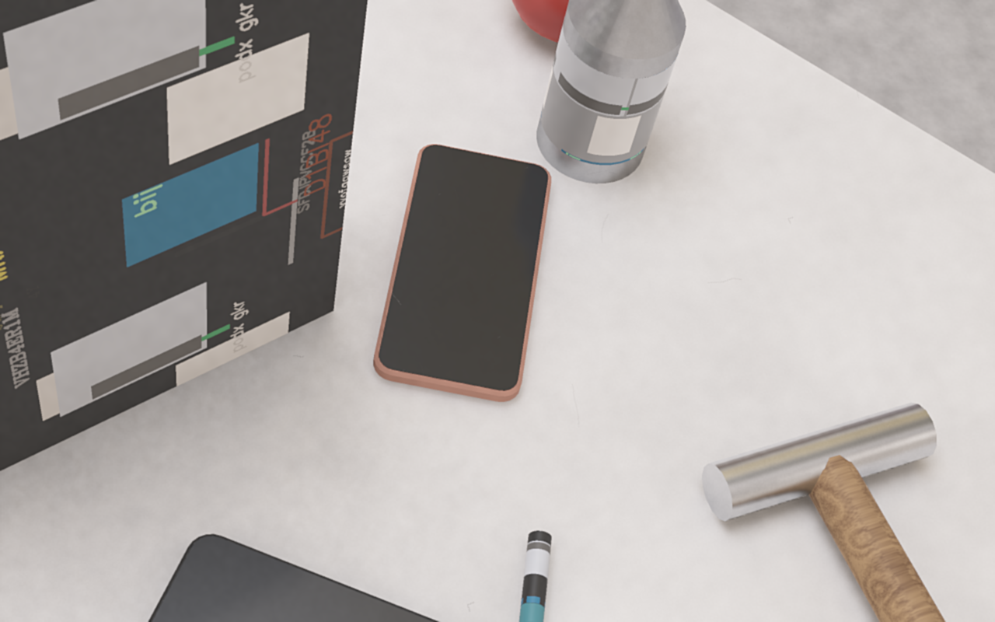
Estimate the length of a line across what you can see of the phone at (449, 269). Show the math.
True size ≈ 7.0 cm
Edge pixels: (394, 258), (535, 286)
Size in the image = sqrt((535 - 394)^2 + (286 - 258)^2) = 144 px
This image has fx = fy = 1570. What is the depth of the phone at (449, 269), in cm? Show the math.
Distance from the camera = focal length * true size / size in the image = 1570 * 7.0 / 144 = 76.3 cm
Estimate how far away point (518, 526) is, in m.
0.698
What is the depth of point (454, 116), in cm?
83.3
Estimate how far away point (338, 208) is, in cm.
68.3
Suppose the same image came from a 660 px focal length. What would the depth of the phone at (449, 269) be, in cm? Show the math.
Distance from the camera = focal length * true size / size in the image = 660 * 7.0 / 144 = 32.1 cm
